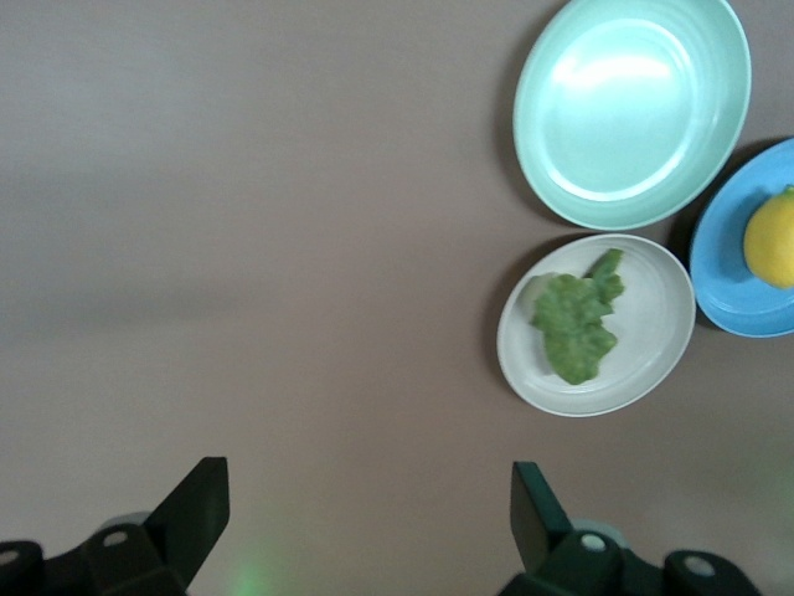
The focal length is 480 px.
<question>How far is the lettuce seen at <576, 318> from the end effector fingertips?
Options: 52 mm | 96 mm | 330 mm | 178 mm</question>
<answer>330 mm</answer>
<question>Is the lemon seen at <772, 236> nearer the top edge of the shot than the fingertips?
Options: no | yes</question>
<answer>yes</answer>
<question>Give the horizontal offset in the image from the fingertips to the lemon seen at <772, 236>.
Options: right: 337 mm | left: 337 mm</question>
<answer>right: 337 mm</answer>
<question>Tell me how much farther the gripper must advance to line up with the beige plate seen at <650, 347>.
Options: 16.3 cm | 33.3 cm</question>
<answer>33.3 cm</answer>
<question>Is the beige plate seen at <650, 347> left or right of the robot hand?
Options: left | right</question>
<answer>right</answer>
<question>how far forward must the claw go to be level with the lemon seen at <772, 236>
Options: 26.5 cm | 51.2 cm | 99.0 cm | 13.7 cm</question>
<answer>26.5 cm</answer>
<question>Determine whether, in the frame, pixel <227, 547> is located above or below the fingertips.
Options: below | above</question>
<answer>below</answer>
